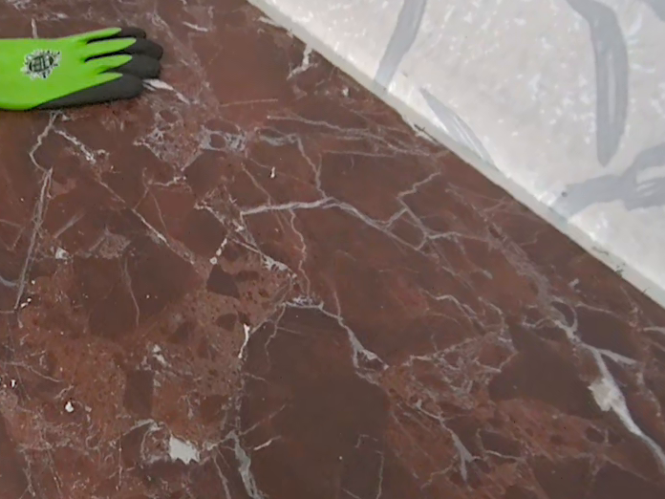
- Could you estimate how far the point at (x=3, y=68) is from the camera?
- 0.565 m
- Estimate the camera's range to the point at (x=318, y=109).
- 0.654 m
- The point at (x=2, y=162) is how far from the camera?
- 0.508 m
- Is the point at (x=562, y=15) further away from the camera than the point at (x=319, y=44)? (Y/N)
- N
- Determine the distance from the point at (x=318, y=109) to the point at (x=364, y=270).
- 0.186 m
